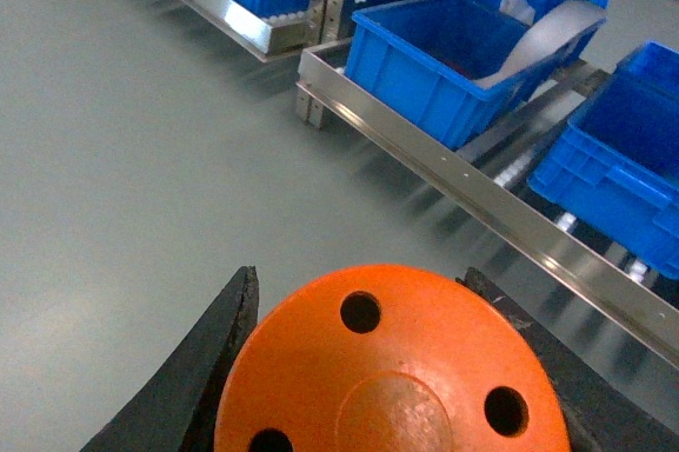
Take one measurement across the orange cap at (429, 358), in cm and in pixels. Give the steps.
Real span ≈ 4.3 cm
Edge pixels: (237, 358), (537, 358)
Span in pixels = 537 - 237 = 300 px
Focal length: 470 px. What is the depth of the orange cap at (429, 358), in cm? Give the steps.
Distance from the camera = focal length × real span / span in pixels = 470 × 4.3 / 300 = 6.7 cm
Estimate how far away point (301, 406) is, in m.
0.062
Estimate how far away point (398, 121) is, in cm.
107.0
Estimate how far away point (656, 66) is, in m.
1.492
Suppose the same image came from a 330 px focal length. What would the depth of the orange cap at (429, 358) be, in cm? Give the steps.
Distance from the camera = focal length × real span / span in pixels = 330 × 4.3 / 300 = 4.7 cm
